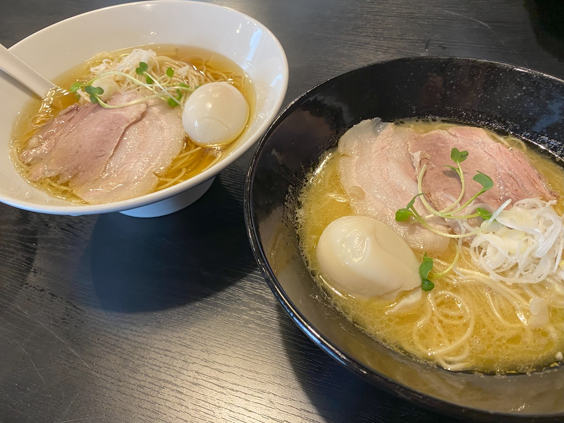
Q: Please give distance of the pork slice at pixel (x=478, y=159) from the chashu pork at pixel (x=108, y=148). I need it in centimeters. Format: JSON
A: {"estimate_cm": 23.1}
Q: Please give distance of the green sprout leaf at pixel (x=425, y=273) from the boiled egg at pixel (x=366, y=259). I need it in centimeters. Format: JSON
A: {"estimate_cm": 3.3}
Q: Please give distance of the spot at (x=7, y=251) from the spot at (x=152, y=244). I need it in centimeters. Format: JSON
A: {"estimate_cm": 9.5}
Q: Please give distance of the spot at (x=527, y=342) from the spot at (x=152, y=219). I need it in centimeters. Format: JSON
A: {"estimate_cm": 22.4}
Q: For this image, is the green sprout leaf at pixel (x=425, y=273) less than 10 cm away from the camera? Format: JSON
A: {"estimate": false}
Q: How far away does the spot at (x=152, y=244) sit from the point where this was shot, in centimeters? Format: JSON
A: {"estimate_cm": 28.0}
Q: the depth at the boiled egg at pixel (x=366, y=259), in centimeters? Format: JSON
A: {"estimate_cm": 21.7}
Q: I want to know how far the pork slice at pixel (x=478, y=159) is from the camera. I need it in centimeters. Format: JSON
A: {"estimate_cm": 27.2}
